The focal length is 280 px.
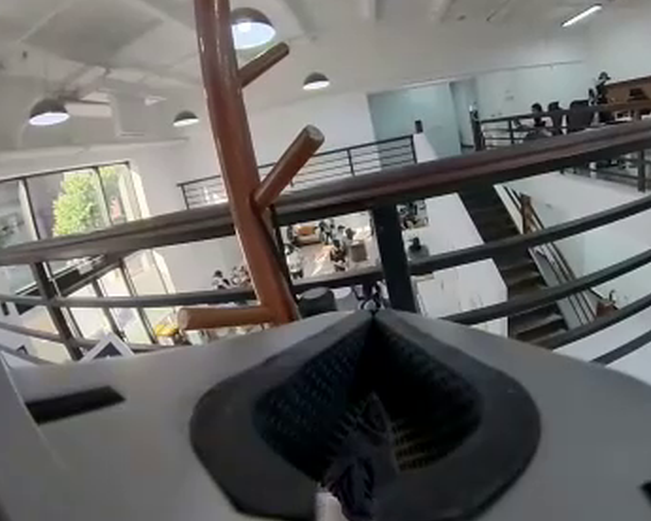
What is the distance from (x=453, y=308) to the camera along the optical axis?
179.19 inches

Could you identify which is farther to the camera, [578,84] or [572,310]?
[578,84]

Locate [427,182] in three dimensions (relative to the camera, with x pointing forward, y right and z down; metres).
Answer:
(0.551, 0.210, -0.156)

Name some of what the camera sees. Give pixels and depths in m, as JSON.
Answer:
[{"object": "railing", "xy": [563, 163], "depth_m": 0.484}]

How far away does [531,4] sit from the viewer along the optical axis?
11.797 ft

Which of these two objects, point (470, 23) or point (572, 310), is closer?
point (572, 310)

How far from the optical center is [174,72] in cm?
478.2

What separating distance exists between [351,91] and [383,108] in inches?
33.42

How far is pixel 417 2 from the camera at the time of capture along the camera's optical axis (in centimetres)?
395.6

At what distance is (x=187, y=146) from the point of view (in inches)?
256.33

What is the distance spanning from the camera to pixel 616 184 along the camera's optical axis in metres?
2.323

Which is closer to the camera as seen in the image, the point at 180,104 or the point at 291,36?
the point at 291,36

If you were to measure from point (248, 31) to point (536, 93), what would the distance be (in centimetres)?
664.8

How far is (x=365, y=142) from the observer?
6051mm

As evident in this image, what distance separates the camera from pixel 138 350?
1.004 m

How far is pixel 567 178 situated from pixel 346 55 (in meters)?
4.987

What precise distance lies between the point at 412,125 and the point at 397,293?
6.278 metres

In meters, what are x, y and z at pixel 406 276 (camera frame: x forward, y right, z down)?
(0.671, 0.188, 0.043)
